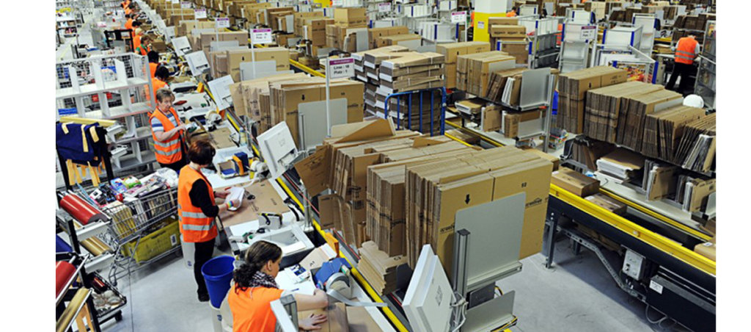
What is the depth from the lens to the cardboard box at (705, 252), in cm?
405.9
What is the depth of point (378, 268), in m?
2.82
